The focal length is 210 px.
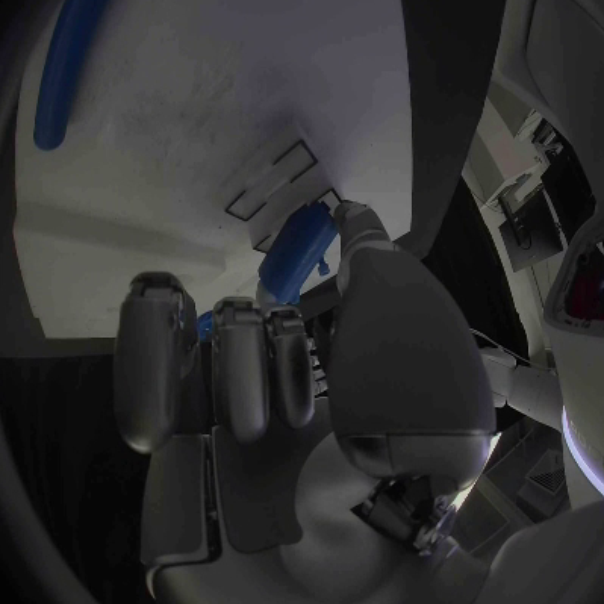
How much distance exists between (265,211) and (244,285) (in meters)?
0.131

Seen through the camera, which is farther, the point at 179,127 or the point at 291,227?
the point at 291,227

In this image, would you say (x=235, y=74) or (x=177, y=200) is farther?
(x=177, y=200)

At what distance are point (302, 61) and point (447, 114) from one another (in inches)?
4.79

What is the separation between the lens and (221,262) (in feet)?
0.545

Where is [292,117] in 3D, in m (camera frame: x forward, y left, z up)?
(0.083, 0.006, 0.072)

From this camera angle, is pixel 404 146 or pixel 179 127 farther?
pixel 404 146

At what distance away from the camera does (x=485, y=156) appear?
790mm

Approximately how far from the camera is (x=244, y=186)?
0.329 ft

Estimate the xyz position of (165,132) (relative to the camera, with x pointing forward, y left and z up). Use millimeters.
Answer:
(65, 61, 57)

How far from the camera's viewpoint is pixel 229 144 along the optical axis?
3.34 inches

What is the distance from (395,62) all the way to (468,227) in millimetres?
1420

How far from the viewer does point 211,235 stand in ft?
0.463

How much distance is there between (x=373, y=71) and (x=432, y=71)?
0.043 meters

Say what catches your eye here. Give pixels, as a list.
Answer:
- long blue peg (67,56)

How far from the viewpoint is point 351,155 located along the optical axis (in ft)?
0.386

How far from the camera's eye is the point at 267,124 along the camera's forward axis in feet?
0.272

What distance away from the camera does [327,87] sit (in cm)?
7.3
